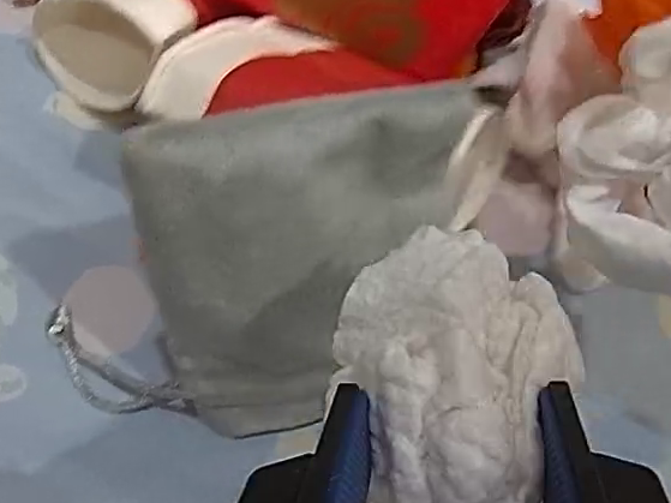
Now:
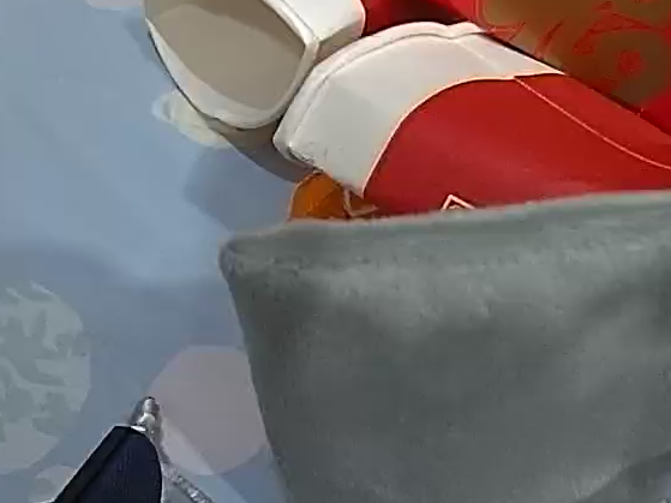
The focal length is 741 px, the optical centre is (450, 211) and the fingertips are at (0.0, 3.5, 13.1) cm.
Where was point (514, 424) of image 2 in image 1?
[291, 245]
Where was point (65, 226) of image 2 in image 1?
out of view
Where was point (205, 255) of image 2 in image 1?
[95, 205]
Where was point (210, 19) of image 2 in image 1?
[83, 34]
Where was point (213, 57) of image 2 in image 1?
[87, 62]
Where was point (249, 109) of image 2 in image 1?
[116, 97]
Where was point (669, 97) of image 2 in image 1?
[421, 58]
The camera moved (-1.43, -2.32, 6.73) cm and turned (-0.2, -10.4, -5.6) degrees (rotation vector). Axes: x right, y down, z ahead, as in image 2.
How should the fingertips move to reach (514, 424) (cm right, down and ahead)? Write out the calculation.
Match in image 1: (291, 245)
Lens distortion: small
Corrected for the turn = (291, 245) rotated by (0.2, 10.4, 5.6) degrees = (425, 233)
Disparity in y = 233 - 424 = -191 px
Pixels from centre = 233 - 211 = 22 px
Depth = (focal length * move down - pixels from centre * move ahead) / disparity = (741 * (-2.32) - 22 * 6.73) / (-191) = (-1719.12 - 148.06) / (-191) = -1867.18 / (-191) = 9.8 cm
Right of the camera = (x - centre x) * depth / focal length = (514 - 450) * 9.8 / 741 = 0.8 cm
Down from the camera = (y - centre y) * depth / focal length = (424 - 211) * 9.8 / 741 = 2.8 cm
From the fingertips = (right, down, depth) - fingertips = (0.8, 2.8, 9.8) - (0.0, 3.5, 13.1) = (0.8, -0.7, -3.3) cm
Between the fingers? maybe
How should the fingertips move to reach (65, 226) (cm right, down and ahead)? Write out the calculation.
Match in image 1: out of view, so can't triangulate
Depth ≈ 17.5 cm
Right of the camera ≈ -10.1 cm
Down from the camera ≈ 0.4 cm
From the fingertips = (right, down, depth) - fingertips = (-10.1, 0.4, 17.5) - (0.0, 3.5, 13.1) = (-10.1, -3.1, 4.4) cm
Between the fingers? no
